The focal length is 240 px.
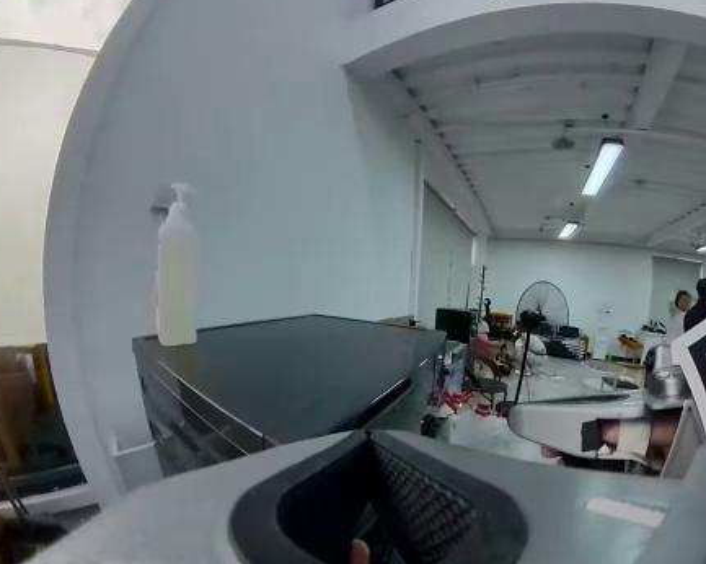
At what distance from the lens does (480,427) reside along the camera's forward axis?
3.096 ft

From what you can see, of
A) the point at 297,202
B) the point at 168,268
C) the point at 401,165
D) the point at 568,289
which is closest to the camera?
the point at 168,268

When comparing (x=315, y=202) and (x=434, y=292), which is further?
(x=434, y=292)

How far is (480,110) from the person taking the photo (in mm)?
1813

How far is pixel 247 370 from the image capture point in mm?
300

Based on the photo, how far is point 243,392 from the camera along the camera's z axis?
0.237 m

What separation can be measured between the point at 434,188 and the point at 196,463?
10.713 feet

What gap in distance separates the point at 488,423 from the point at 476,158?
288.9 centimetres

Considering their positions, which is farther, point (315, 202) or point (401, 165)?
point (401, 165)

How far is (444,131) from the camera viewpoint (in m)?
2.247

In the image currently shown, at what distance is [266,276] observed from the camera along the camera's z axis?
1.030 m

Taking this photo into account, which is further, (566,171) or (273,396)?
(566,171)

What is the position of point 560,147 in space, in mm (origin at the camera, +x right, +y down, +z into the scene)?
(1632, -1143, 1525)

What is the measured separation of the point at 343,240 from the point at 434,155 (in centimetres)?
173.5

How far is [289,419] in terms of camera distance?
0.625 feet

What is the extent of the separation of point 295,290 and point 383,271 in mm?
821

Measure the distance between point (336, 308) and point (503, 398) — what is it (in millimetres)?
2431

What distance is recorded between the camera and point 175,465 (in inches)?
12.08

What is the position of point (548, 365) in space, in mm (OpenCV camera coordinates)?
(3465, 1402, 3460)

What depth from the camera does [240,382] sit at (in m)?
0.260

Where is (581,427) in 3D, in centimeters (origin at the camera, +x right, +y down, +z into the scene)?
(12.7, 7.7, 9.0)

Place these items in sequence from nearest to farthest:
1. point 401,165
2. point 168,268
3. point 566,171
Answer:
point 168,268 → point 401,165 → point 566,171

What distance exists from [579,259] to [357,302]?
5503 mm
